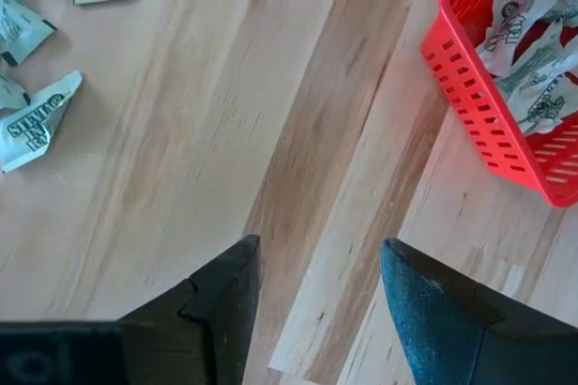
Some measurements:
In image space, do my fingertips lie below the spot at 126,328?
no
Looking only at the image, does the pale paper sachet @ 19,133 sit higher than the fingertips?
yes
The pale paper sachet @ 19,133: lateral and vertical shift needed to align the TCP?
left 15.9cm, then up 2.4cm
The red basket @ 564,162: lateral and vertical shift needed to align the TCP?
right 13.4cm, then up 1.0cm
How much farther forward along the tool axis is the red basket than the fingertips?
about 8.2cm
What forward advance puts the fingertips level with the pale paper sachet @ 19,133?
about 8.9cm
